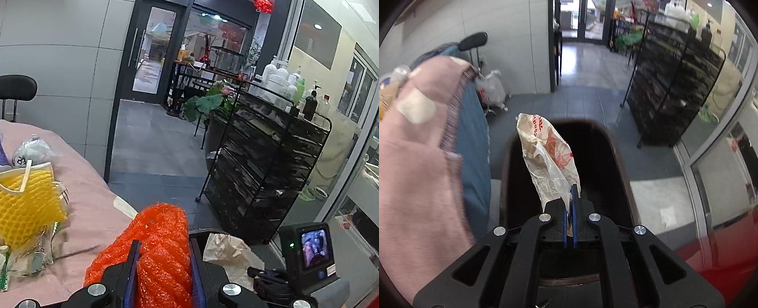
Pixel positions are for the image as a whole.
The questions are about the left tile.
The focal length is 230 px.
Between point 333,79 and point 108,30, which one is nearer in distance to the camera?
point 108,30

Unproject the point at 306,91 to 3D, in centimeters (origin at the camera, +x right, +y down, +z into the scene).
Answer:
(64.9, -36.1, 113.8)

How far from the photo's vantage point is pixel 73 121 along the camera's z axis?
1.246 meters

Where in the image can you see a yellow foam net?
(25, 206)

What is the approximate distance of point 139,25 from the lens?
12.502 ft

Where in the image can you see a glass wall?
(354,104)

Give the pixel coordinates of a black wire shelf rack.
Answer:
[263, 169]

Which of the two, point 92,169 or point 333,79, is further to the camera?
point 333,79

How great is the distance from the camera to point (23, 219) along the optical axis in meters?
0.189

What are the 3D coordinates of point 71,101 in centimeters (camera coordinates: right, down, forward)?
(-66.1, -32.2, 118.9)

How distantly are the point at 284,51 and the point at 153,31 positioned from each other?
323.8 cm

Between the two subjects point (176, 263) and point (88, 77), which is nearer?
point (176, 263)

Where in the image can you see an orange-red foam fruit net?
(161,286)

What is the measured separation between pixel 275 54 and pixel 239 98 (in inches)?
19.90

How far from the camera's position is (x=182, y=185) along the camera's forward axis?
1804 millimetres

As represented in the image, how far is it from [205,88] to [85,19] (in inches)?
136.02

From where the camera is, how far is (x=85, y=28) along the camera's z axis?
3.396ft

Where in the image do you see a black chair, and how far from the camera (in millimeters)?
(12, 89), 889 millimeters

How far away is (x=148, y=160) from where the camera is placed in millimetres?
2267

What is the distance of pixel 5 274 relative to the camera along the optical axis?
0.152 m

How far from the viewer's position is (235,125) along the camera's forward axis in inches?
54.64

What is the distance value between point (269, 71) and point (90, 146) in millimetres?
1171
